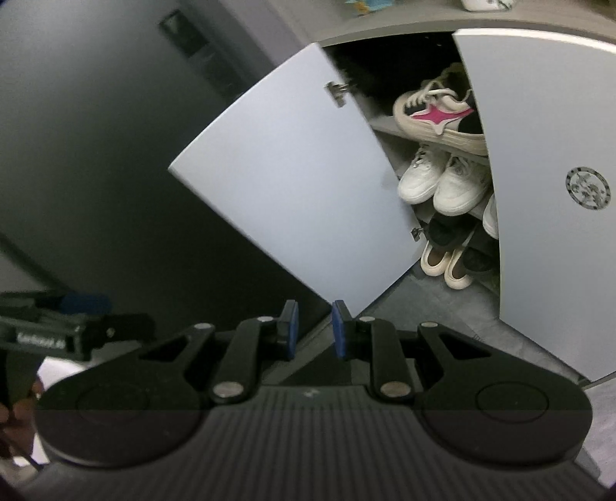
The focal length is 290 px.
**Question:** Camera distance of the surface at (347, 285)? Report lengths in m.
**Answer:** 0.889 m

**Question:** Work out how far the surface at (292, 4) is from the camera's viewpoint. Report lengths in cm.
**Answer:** 38.4 cm

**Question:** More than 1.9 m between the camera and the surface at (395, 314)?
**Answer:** No

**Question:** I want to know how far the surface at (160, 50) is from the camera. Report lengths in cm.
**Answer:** 48.8 cm

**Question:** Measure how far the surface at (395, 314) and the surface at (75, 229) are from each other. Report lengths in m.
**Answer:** 1.157 m

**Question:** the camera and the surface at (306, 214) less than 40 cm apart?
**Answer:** No

